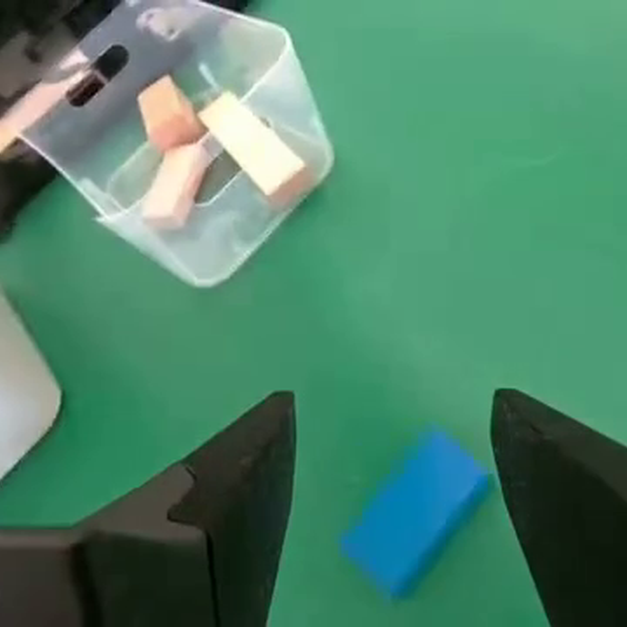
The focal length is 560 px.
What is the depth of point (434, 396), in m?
0.249
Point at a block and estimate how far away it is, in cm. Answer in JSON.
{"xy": [425, 502], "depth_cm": 21.6}
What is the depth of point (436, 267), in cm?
28.0
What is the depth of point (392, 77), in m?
0.362
